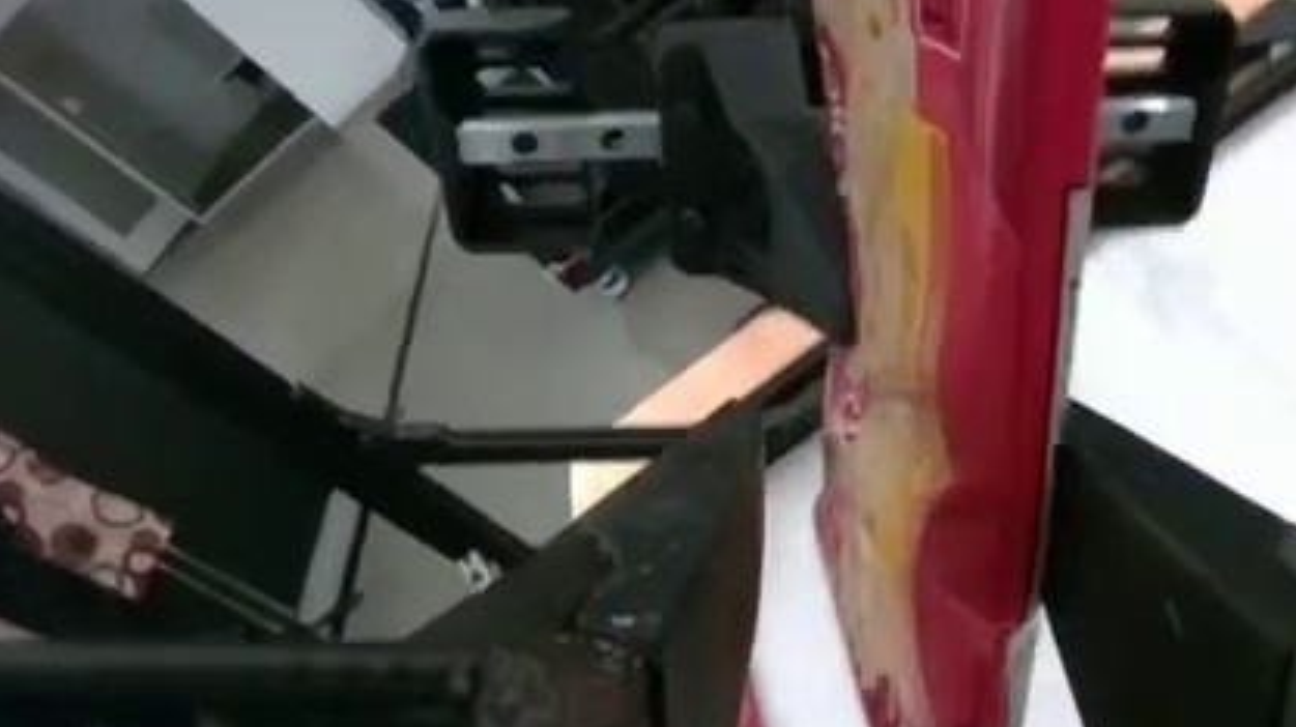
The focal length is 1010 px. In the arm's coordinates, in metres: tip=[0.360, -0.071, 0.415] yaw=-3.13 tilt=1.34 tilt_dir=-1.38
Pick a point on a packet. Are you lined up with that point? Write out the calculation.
Packet: pixel (958, 166)
Where the gripper would land if lowered vertically: (894, 443)
Gap right in the picture ≈ 0.023 m
Gap up in the picture ≈ 0.001 m
Picture right, in the arm's axes = (cos(yaw), sin(yaw)) = (cos(-3.13), sin(-3.13)) = (-1.000, -0.012)
Picture up, in the arm's axes = (-sin(yaw), cos(yaw)) = (0.012, -1.000)
Move = gap right × picture right + gap up × picture up = 0.023 × (-1.000, -0.012) + 0.001 × (0.012, -1.000) = (-0.023, -0.001) m
Goal = tip + move = (0.360, -0.071) + (-0.023, -0.001) = (0.337, -0.072) m
Distance to move = √((-0.023)² + (-0.001)²) = 0.023 m
Lined up (within 0.02 m)? 0.023 ≥ 0.02, so no
